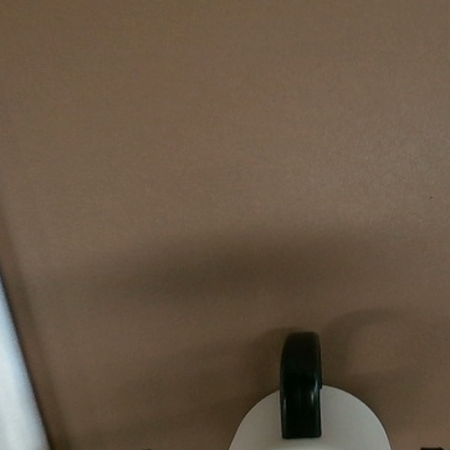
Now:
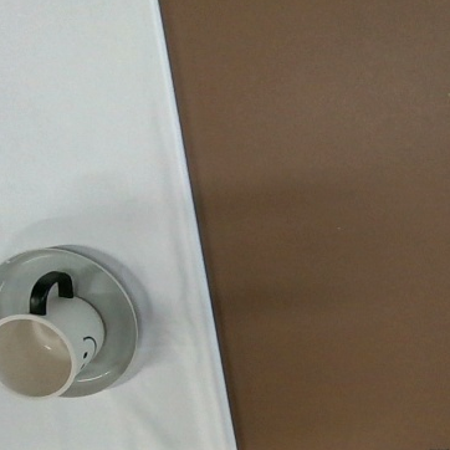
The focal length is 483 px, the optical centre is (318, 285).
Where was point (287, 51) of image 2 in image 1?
[179, 103]
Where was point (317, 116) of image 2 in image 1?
[250, 219]
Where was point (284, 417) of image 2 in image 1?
out of view
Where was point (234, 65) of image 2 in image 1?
[79, 139]
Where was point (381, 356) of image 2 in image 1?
out of view
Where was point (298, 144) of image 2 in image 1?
[219, 277]
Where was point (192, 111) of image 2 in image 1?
[7, 232]
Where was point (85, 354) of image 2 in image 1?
out of view
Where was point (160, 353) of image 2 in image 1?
out of view
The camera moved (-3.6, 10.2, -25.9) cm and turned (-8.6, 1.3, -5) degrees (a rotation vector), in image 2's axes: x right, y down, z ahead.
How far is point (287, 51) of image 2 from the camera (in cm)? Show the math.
Match in image 1: (179, 103)
Lens distortion: small
Corrected for the turn = (179, 103) rotated by (8.6, -1.3, 5) degrees = (177, 0)
Disparity in x = 177 - 287 = -110 px
Pixels from centre = 177 - 318 = -141 px
Depth = (focal length * move right - pixels from centre * move ahead) / disparity = (483 * (-3.6) - (-141) * (-25.9)) / (-110) = (-1738.8 - 3651.9) / (-110) = -5390.7 / (-110) = 49.0 cm
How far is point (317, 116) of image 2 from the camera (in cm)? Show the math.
Match in image 1: (250, 219)
Lens distortion: small
Corrected for the turn = (250, 219) rotated by (8.6, -1.3, 5) degrees = (246, 136)
Disparity in x = 246 - 317 = -71 px
Pixels from centre = 246 - 318 = -72 px
Depth = (focal length * move right - pixels from centre * move ahead) / disparity = (483 * (-3.6) - (-72) * (-25.9)) / (-71) = (-1738.8 - 1864.8) / (-71) = -3603.6 / (-71) = 50.8 cm
